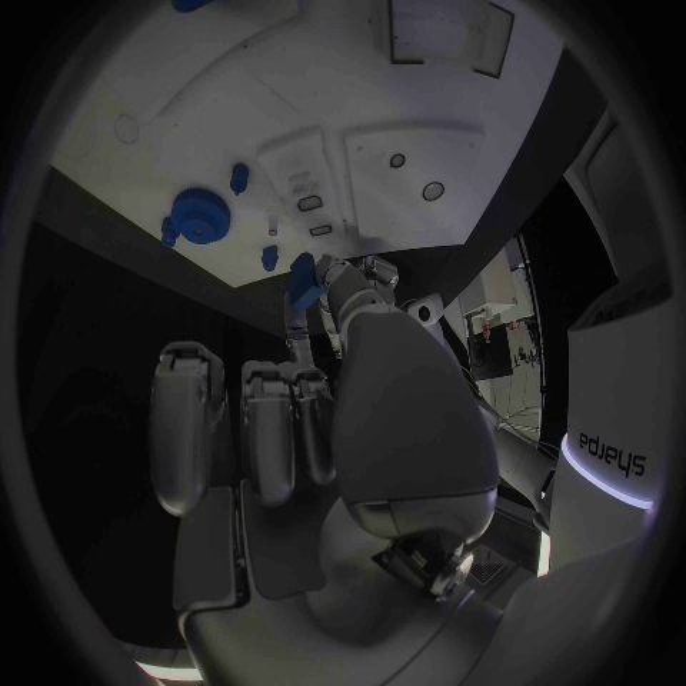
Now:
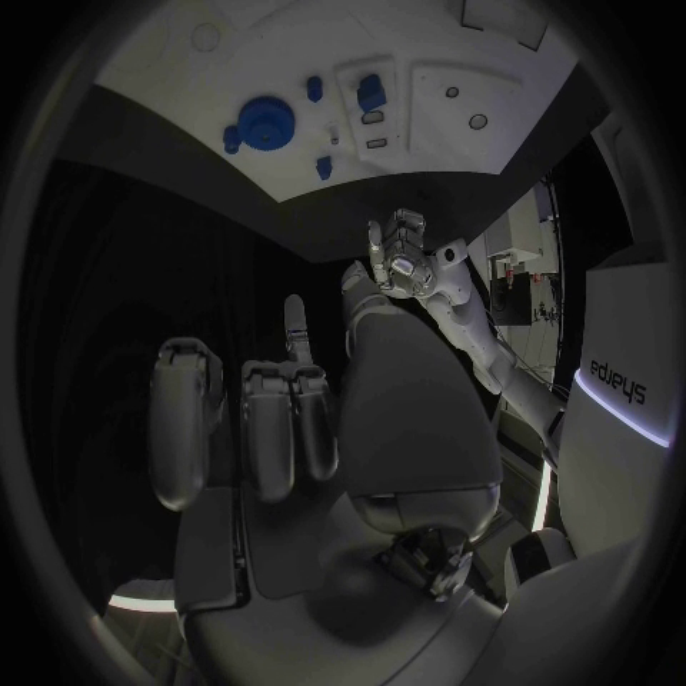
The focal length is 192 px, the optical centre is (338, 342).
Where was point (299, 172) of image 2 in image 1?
[246, 261]
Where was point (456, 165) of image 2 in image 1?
[414, 242]
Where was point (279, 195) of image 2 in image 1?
[232, 281]
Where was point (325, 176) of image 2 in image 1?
[270, 267]
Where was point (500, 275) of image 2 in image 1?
[477, 330]
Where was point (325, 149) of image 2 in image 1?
[265, 240]
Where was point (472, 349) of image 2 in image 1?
hidden
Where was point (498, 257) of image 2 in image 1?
[473, 314]
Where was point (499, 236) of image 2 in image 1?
[473, 295]
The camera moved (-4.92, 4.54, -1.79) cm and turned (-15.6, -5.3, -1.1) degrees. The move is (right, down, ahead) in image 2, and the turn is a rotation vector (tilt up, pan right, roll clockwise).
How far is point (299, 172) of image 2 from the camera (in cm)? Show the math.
Same point in image 1: (246, 261)
Lens distortion: too large to triangulate
Depth by eye ~ 24.5 cm
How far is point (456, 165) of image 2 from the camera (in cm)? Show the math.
Same point in image 1: (414, 242)
Lens distortion: too large to triangulate
Depth by eye ~ 20.7 cm
